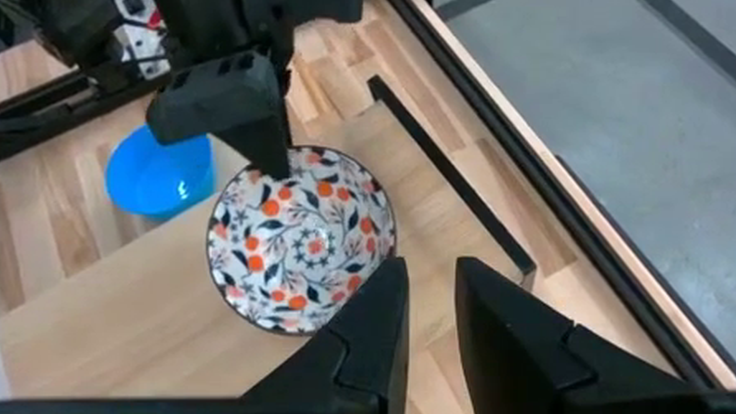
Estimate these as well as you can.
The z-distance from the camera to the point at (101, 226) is 62 cm.
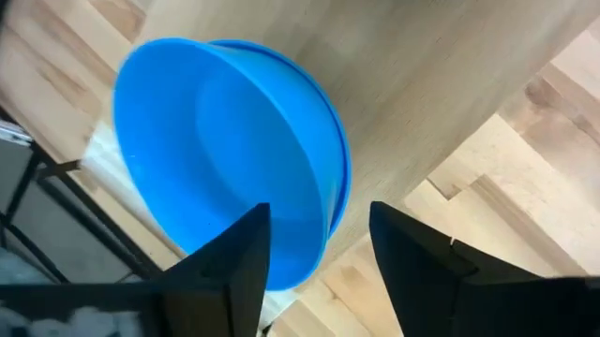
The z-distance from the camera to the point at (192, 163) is 18 cm.
